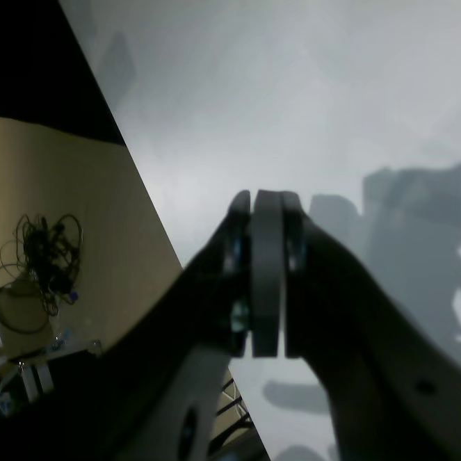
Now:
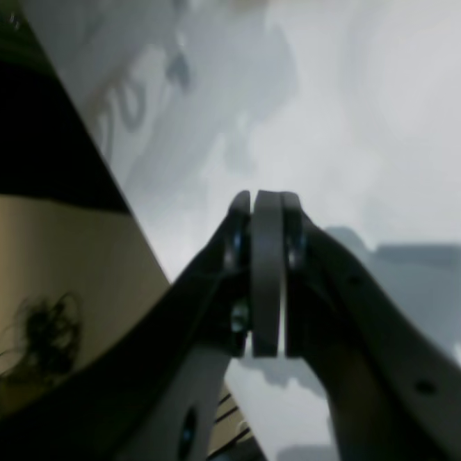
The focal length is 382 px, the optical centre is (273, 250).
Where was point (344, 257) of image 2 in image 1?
on the gripper
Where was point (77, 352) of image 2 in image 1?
[77, 274]
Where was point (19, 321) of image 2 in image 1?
[19, 237]
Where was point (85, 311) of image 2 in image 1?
[85, 235]
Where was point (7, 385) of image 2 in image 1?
[9, 297]
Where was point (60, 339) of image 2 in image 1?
[61, 259]
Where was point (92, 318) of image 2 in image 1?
[92, 243]
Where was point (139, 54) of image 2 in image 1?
out of view
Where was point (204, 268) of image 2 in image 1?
on the gripper
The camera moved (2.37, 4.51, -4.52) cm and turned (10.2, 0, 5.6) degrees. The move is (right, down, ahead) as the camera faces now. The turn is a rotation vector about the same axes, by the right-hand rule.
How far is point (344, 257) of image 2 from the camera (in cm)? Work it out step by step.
In image 1: it moves with the camera, so can't triangulate
Estimated depth ≈ 8.9 cm
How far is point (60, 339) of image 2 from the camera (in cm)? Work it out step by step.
In image 1: (61, 259)
Lens distortion: small
Corrected for the turn = (61, 259) rotated by (-10.2, 0, -5.6) degrees = (61, 349)
Disparity in y = 349 − 339 = 10 px
Pixels from centre = 349 − 250 = 99 px
Depth = (focal length × move down − pixels from centre × move ahead) / disparity = (382 × 4.51 − 99 × (-4.52)) / 10 = (1722.82 − (-447.48)) / 10 = 2170.3 / 10 = 217.0 cm
